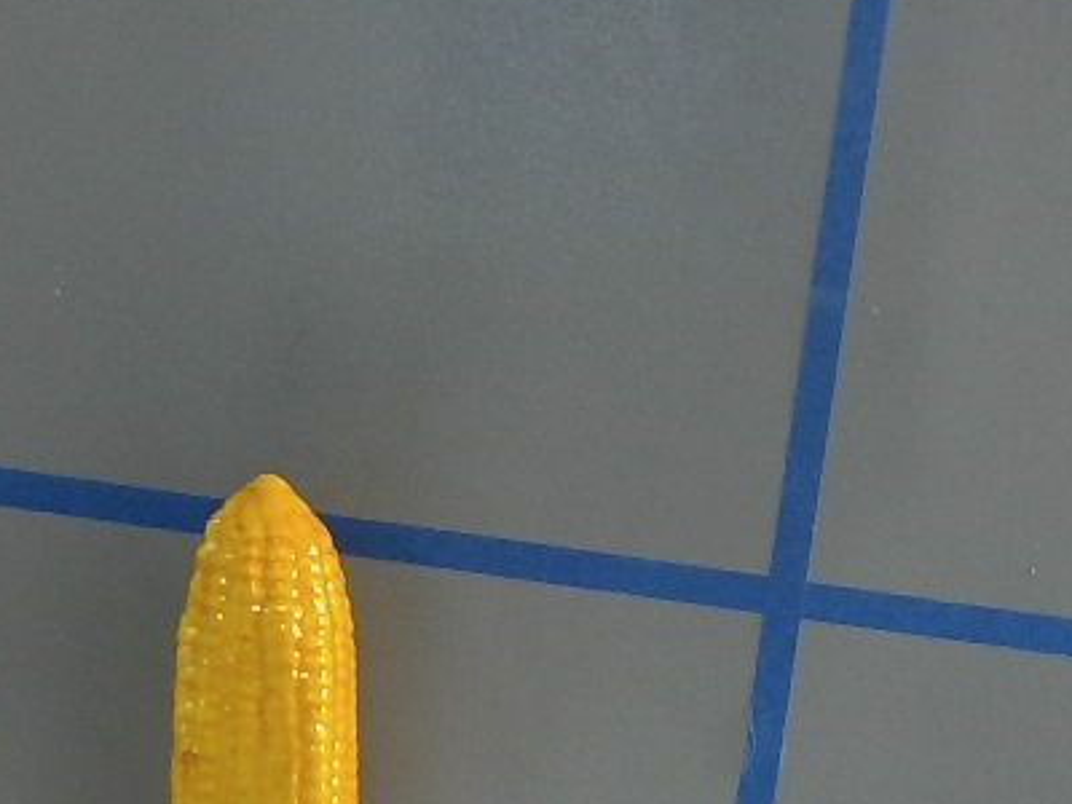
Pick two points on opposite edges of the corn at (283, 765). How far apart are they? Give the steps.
Physical size ≈ 4.3 cm
Opposite edges: (171, 761), (356, 769)
Apparent size = sqrt((356 - 171)^2 + (769 - 761)^2) = 185 px
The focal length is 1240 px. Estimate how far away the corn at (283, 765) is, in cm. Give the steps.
Depth = focal length * physical size / apparent size = 1240 * 4.3 / 185 = 28.8 cm
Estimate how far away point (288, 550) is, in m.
0.291
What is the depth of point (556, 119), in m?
0.322
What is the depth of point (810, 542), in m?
0.325
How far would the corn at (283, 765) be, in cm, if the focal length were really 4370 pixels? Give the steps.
Depth = focal length * physical size / apparent size = 4370 * 4.3 / 185 = 101.6 cm
